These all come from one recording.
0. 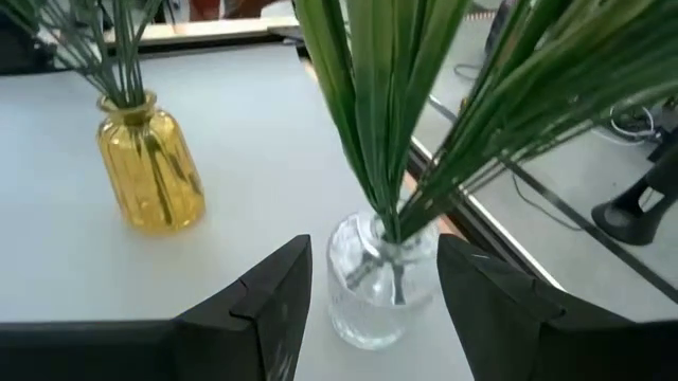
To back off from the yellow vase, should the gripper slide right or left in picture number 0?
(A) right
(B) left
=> A
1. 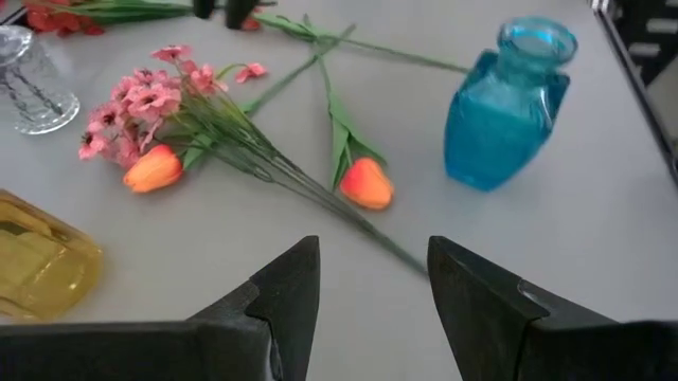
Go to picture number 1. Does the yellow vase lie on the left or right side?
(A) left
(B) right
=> A
